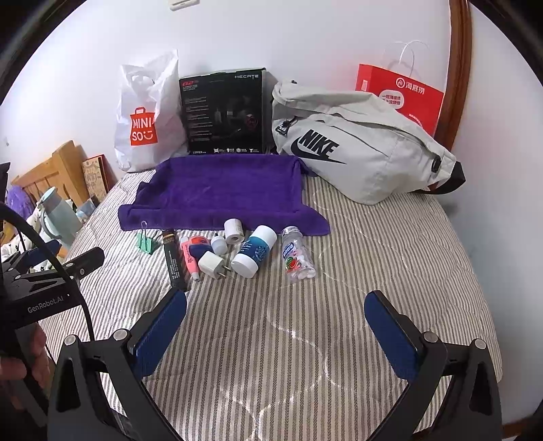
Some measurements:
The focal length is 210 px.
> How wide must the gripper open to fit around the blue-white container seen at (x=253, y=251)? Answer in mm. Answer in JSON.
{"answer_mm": 36}
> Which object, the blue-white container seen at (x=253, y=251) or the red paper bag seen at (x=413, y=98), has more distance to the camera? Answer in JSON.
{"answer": "red paper bag"}
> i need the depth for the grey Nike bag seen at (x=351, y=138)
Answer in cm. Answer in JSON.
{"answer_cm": 34.9}
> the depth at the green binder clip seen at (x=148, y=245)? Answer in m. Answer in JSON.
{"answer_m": 0.312}
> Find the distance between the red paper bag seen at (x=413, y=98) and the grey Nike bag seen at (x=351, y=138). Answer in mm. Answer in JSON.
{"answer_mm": 259}
